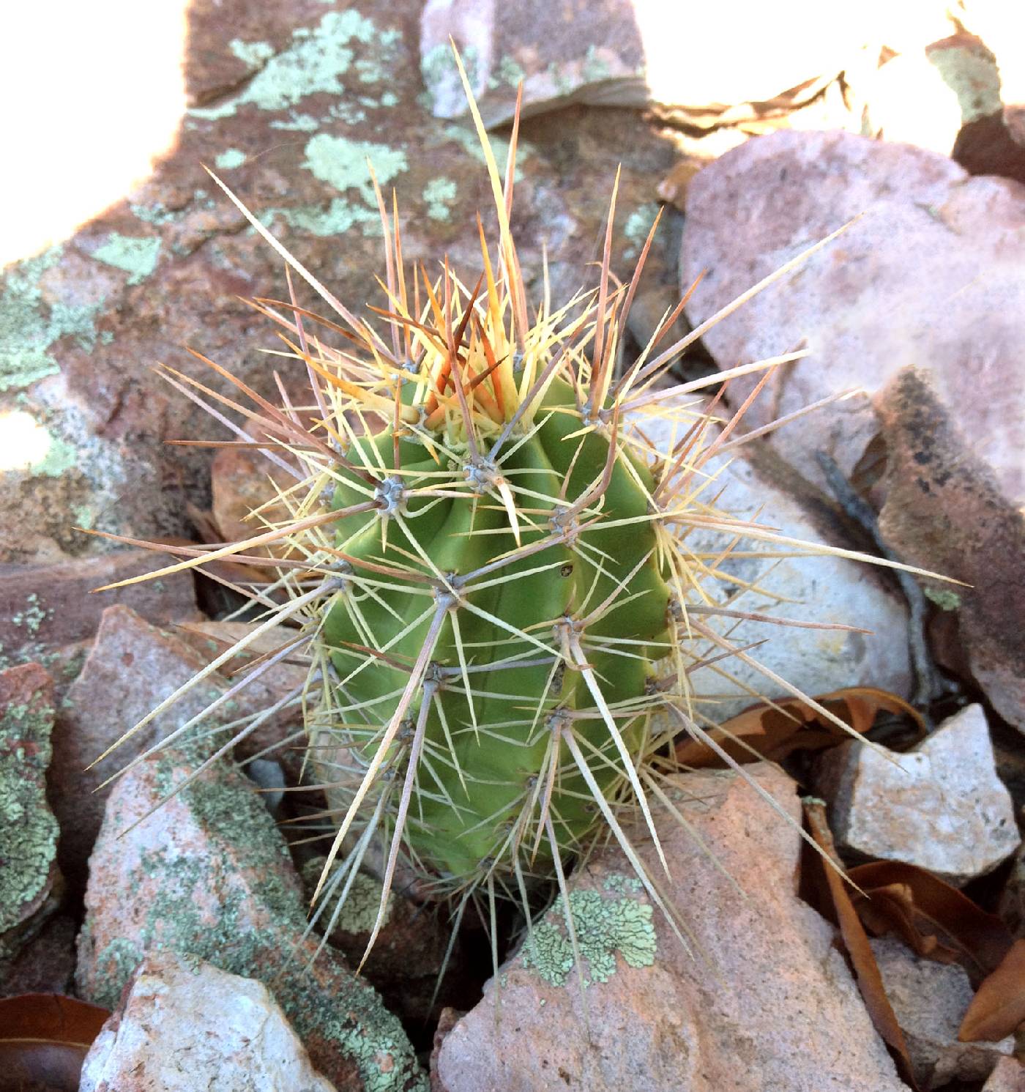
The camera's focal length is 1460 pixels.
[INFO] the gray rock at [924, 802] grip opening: 3.3 cm
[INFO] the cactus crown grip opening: 8.8 cm
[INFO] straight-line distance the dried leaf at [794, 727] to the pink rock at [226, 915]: 10.2 cm
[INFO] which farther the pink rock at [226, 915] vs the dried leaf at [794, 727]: the dried leaf
